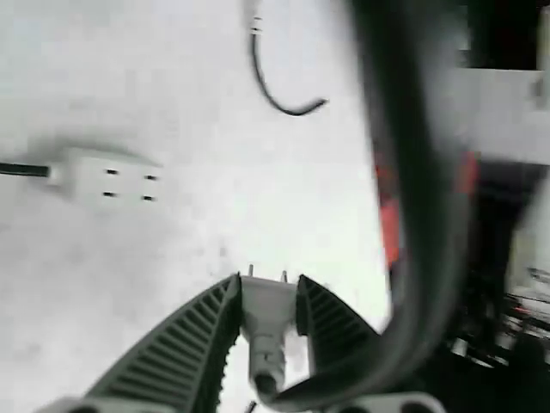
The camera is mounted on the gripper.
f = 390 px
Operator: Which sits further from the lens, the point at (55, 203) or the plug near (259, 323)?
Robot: point at (55, 203)
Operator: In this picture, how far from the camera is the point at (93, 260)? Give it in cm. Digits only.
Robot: 23.1
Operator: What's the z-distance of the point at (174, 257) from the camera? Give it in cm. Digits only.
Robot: 27.7
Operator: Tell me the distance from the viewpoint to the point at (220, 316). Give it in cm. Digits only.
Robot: 10.3
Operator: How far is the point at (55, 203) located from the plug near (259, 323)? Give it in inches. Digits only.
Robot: 5.7
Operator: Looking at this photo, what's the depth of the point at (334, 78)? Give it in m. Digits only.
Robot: 0.345
